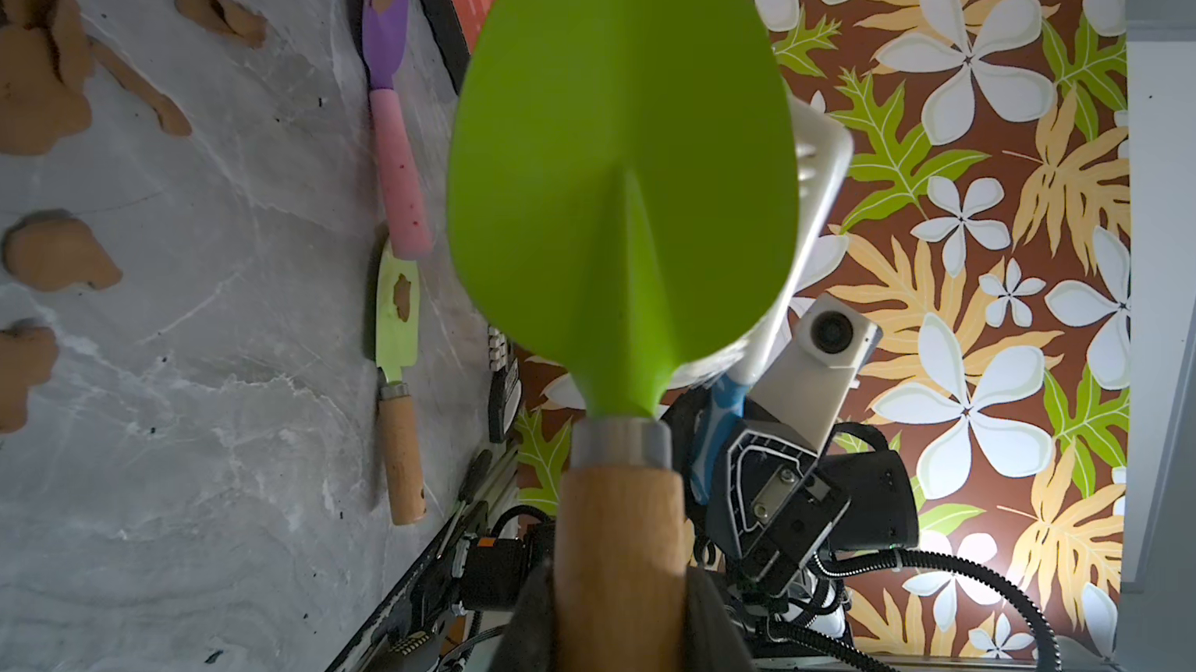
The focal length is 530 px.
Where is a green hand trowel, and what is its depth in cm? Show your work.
Position in the image: (620, 183)
Endpoints: (484, 313), (763, 313)
Span in pixels = 763 − 484 = 279 px
Physical span ≈ 5.4 cm
Distance = focal length × physical span / span in pixels = 530 × 5.4 / 279 = 10.3 cm
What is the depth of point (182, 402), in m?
0.204
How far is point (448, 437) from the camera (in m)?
0.510
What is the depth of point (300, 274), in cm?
27.5
